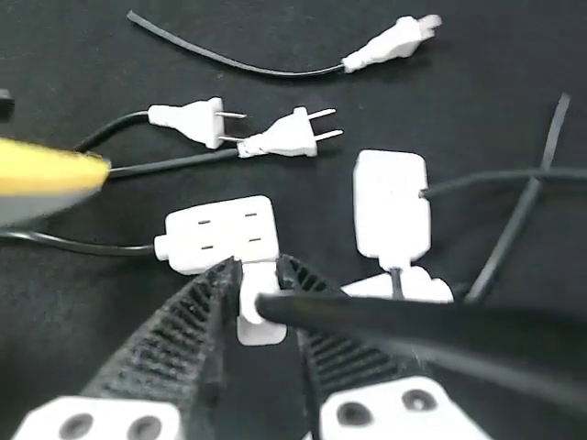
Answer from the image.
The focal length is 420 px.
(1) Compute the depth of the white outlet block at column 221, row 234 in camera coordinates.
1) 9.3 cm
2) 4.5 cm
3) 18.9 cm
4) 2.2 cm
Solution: 3)
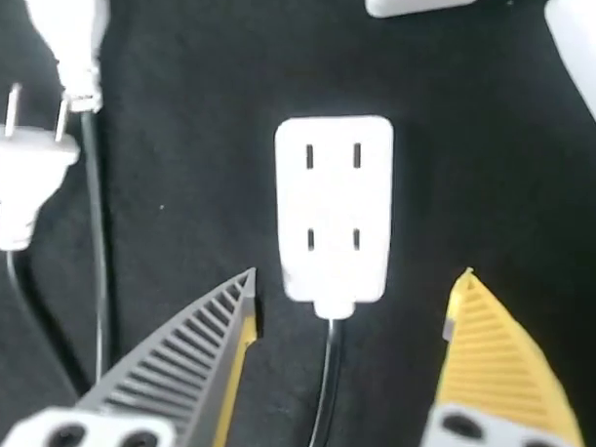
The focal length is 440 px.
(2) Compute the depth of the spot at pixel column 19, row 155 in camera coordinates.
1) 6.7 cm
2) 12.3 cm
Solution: 2)
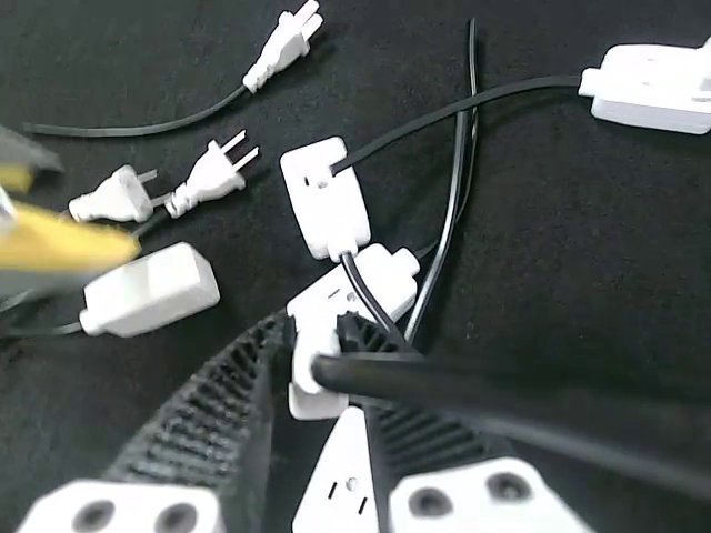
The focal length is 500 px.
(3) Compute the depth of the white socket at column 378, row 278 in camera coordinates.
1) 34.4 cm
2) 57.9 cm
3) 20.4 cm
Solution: 3)
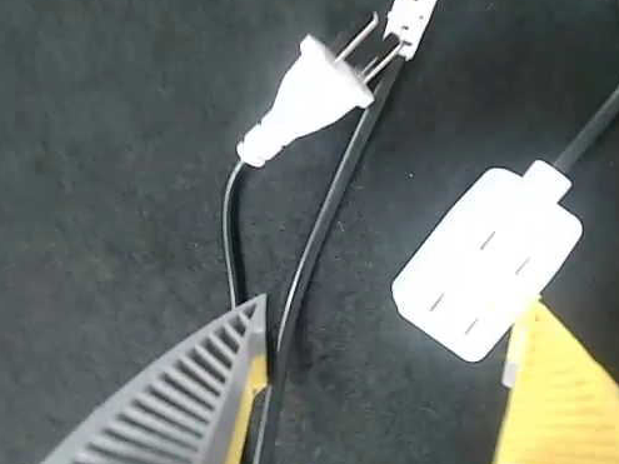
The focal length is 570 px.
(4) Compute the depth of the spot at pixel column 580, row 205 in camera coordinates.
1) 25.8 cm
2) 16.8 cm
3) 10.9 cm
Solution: 2)
